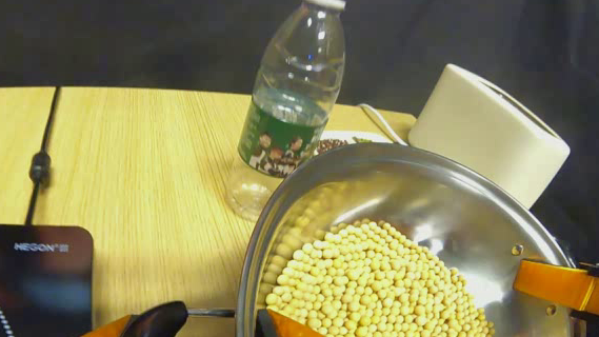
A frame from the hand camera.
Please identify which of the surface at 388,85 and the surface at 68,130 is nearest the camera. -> the surface at 68,130
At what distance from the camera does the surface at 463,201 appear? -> 23.4 cm
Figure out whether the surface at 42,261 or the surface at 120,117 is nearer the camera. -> the surface at 42,261
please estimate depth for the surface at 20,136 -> 25.9 cm
